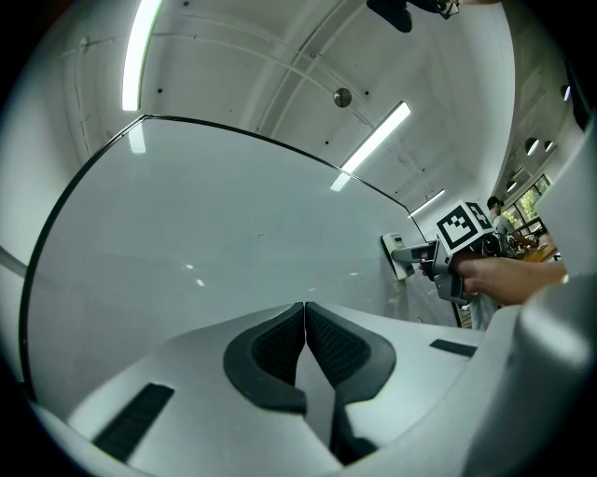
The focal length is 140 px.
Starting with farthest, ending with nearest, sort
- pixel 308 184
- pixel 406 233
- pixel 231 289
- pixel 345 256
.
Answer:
pixel 406 233 → pixel 308 184 → pixel 345 256 → pixel 231 289

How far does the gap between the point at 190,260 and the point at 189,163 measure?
164mm

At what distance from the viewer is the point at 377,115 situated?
1.704 m

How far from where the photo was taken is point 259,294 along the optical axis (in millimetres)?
141

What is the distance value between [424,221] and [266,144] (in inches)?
221.00

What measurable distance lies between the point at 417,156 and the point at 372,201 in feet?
12.046

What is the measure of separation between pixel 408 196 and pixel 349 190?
15.651 ft

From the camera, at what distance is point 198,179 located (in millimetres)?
170

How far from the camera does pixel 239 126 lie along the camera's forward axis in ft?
4.803

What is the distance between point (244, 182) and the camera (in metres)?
0.213

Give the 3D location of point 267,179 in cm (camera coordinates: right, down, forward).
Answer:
(-6.0, -10.7, 24.3)

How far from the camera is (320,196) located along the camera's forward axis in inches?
11.94

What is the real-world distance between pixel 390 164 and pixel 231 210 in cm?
365.7

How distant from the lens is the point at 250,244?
0.542 feet

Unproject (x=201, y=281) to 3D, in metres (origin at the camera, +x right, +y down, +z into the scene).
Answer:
(-0.096, 0.044, 0.118)

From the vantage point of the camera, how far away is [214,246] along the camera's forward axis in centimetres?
14.1

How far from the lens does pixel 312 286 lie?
0.586 feet

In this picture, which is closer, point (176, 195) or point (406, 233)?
point (176, 195)

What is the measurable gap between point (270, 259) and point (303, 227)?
3.23 inches

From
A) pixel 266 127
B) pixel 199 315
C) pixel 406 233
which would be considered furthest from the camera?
pixel 266 127

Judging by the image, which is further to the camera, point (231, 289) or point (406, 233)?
point (406, 233)

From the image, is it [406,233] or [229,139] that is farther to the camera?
[406,233]

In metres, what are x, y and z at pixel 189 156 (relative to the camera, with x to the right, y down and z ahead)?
(-0.184, -0.135, 0.180)
